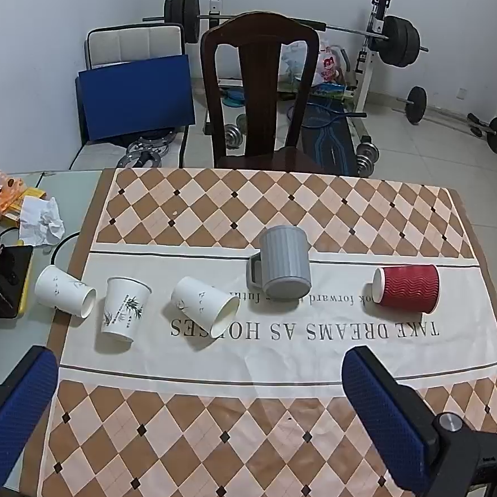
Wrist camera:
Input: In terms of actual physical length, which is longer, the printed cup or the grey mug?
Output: The grey mug
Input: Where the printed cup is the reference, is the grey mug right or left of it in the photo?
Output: Right
